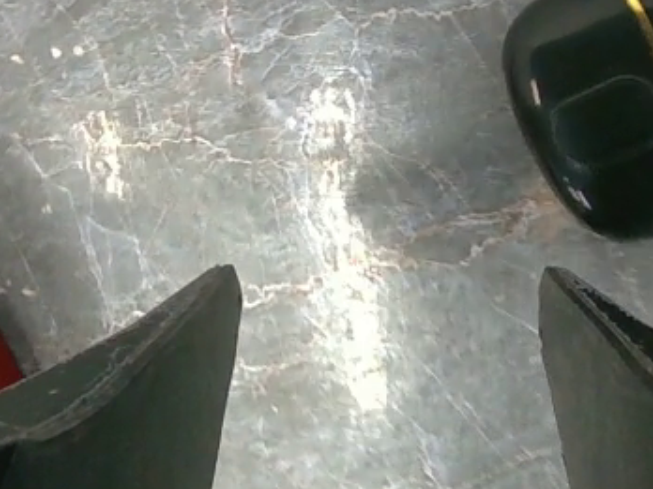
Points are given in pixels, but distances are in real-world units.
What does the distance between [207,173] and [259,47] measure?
0.036 m

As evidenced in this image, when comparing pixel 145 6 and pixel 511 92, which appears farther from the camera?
pixel 145 6

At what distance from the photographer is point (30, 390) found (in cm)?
9.2

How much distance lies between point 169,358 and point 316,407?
0.100 meters

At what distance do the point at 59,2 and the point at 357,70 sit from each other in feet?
0.274

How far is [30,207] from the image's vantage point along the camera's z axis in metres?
0.218

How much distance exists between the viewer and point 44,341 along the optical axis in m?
0.232

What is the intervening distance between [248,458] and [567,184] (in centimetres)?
12.5

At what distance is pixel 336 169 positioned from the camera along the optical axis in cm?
17.8

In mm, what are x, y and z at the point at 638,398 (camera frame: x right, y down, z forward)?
(38, 19, 88)

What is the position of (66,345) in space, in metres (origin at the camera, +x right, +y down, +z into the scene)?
(-0.077, 0.030, 0.229)

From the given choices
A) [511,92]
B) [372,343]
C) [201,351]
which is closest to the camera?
[201,351]

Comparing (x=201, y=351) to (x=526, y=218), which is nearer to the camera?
(x=201, y=351)

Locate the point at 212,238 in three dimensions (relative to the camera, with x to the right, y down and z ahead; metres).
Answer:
(-0.029, -0.002, 0.198)

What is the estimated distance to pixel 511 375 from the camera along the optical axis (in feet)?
0.584

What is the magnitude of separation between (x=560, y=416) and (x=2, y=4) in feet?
0.571

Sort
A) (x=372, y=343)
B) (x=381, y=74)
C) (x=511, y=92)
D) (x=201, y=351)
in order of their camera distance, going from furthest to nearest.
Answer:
(x=372, y=343) > (x=381, y=74) > (x=511, y=92) > (x=201, y=351)

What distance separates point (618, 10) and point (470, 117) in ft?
0.139

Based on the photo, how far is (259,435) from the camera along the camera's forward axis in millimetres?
213

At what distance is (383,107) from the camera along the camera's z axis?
0.169 metres

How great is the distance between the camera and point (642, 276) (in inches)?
6.24

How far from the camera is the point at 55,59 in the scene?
19.9 centimetres

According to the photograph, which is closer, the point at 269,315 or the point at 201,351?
the point at 201,351
